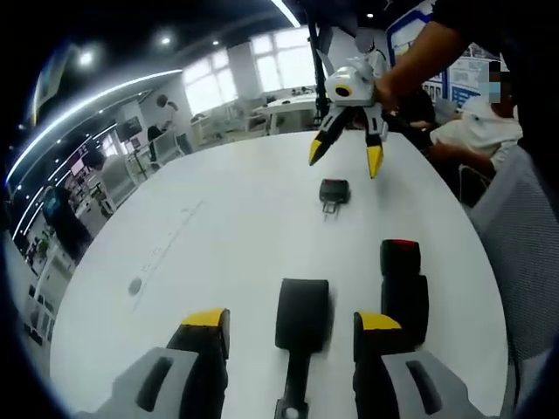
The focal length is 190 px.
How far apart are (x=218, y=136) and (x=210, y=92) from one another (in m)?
1.27

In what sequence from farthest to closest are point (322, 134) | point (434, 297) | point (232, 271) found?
point (322, 134) > point (232, 271) > point (434, 297)

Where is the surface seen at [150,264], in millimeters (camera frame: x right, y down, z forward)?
(-268, 78, 284)

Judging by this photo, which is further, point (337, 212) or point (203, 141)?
point (203, 141)

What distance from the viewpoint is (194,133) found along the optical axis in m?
3.22

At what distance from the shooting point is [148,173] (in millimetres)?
2406

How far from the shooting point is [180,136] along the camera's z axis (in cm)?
233.3

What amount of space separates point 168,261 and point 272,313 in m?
0.22

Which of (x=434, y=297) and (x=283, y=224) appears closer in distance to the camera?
(x=434, y=297)

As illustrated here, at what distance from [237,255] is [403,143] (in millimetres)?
583

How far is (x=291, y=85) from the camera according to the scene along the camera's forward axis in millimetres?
3001

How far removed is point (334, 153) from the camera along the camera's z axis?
46.5cm

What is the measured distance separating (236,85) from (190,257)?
4248 mm

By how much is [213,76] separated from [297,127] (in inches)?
111.77

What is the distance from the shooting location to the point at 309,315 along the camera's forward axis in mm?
156

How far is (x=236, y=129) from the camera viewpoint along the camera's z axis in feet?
10.27

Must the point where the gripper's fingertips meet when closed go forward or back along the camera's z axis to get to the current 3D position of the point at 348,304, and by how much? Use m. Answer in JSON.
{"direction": "forward", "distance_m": 0.067}

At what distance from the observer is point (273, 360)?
15.0 centimetres

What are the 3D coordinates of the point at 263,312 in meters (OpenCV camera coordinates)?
(-0.028, 0.101, 0.194)

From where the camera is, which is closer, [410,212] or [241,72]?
[410,212]

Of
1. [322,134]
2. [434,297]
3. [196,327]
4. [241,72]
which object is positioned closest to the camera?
[196,327]

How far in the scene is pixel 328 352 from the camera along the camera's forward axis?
0.486 feet

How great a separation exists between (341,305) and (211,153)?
0.76m

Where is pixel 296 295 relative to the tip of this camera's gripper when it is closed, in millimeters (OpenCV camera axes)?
(5, 11, 56)

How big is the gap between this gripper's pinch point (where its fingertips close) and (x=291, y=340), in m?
0.06

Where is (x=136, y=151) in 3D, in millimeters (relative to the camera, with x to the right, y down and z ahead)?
(-2825, -1362, 2408)

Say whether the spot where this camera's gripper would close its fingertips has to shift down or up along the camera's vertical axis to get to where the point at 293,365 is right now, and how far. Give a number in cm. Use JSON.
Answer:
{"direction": "down", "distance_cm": 7.7}
